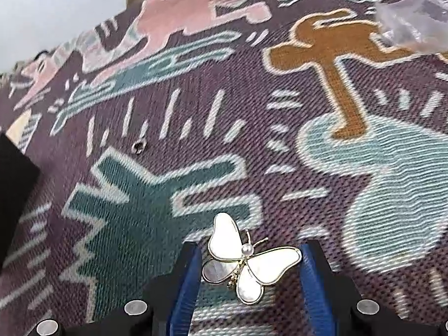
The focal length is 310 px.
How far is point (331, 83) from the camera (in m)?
0.223
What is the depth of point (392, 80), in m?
0.211
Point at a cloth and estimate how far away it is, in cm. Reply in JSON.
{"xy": [270, 105], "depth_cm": 22.4}
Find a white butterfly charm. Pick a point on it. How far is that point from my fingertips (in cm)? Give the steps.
Where the fingertips would meet: at (252, 256), depth ≈ 12.9 cm
White butterfly charm: at (235, 264), depth ≈ 12.3 cm
Ahead = object depth − fingertip depth = 12.3 − 12.9 = -0.6 cm
Right of the fingertips ≈ -0.7 cm
Down from the fingertips ≈ 0.1 cm
Straight-line distance = √(ahead² + right² + down²) = √((-0.6)² + (-0.7)² + 0.1²) = 0.9 cm
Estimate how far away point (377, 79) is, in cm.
21.5
